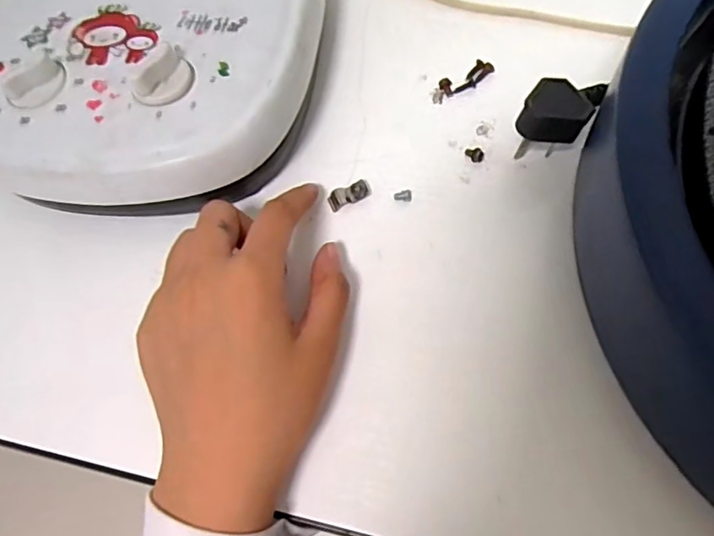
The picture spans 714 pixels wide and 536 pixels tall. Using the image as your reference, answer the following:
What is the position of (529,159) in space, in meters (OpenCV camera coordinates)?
(0.092, -0.058, 0.286)

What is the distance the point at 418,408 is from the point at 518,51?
217 mm

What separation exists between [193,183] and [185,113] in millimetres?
33

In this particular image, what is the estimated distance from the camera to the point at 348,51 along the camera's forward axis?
0.334 m

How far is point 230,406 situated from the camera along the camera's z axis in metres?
0.205

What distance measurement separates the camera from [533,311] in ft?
0.831

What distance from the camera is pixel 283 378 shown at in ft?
0.699

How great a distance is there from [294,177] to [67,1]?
0.499ft

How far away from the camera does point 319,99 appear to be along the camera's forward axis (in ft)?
1.052

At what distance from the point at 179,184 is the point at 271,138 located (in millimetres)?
50

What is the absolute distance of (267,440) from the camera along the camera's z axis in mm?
205

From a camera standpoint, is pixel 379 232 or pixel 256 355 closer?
pixel 256 355

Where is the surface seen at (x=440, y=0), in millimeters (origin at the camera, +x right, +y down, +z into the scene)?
(53, -166, 343)

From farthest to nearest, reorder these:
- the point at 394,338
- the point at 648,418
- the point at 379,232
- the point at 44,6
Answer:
the point at 44,6 → the point at 379,232 → the point at 394,338 → the point at 648,418

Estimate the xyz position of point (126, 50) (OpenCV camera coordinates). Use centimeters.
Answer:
(-11.4, -10.8, 28.1)

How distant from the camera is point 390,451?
9.04 inches

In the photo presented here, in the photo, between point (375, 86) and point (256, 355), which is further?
point (375, 86)

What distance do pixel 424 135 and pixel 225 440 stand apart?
0.190 metres

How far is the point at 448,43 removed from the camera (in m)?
0.329

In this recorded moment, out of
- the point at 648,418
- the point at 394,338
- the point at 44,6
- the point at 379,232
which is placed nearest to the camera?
the point at 648,418

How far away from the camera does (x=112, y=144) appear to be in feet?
0.856

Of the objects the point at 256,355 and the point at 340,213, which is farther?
the point at 340,213

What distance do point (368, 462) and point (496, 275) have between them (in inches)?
4.24
